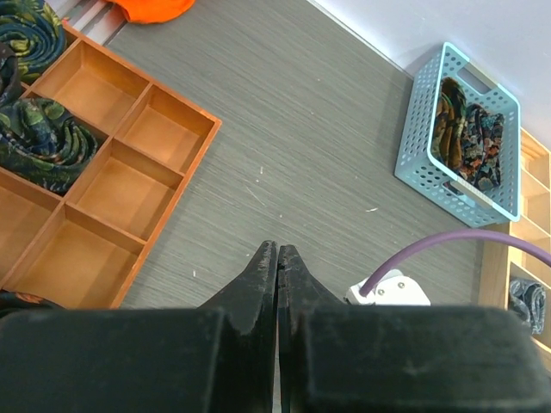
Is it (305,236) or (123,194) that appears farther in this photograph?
(305,236)

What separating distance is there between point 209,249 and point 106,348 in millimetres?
409

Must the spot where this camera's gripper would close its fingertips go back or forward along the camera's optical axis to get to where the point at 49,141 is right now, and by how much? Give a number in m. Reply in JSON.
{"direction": "forward", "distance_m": 0.181}

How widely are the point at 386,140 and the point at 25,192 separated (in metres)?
0.520

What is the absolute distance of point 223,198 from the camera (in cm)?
46.4

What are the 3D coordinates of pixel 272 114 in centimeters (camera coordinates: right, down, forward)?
(-0.4, -13.5, 54.3)

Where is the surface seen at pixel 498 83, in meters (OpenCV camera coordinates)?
(0.438, -0.242, 0.715)

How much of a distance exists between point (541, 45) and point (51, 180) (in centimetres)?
77.5

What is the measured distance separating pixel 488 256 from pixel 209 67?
0.553 m

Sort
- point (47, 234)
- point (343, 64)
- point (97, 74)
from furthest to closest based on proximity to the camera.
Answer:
point (343, 64) > point (97, 74) > point (47, 234)

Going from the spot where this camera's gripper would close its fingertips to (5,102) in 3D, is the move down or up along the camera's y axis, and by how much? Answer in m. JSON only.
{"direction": "up", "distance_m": 0.110}

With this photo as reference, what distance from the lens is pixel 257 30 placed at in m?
0.587

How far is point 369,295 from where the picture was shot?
0.306 meters

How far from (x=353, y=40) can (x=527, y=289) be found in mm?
521

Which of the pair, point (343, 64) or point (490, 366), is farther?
point (343, 64)

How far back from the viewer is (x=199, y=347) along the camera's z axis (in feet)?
0.108

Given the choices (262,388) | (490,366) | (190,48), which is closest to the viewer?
(490,366)

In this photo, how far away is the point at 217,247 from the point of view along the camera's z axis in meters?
0.439

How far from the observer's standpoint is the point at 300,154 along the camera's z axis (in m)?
0.542

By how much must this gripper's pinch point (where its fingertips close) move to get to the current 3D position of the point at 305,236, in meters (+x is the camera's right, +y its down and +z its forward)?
(0.040, 0.021, 0.349)

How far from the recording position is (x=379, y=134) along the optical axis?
0.631 meters

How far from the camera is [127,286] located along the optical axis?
0.341m

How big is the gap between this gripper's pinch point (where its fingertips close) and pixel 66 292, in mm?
294

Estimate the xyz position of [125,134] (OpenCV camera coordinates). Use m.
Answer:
(-0.172, -0.083, 0.430)

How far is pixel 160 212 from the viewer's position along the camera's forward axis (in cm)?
41.2

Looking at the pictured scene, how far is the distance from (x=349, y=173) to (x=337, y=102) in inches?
5.00

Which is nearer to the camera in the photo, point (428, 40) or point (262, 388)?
point (262, 388)
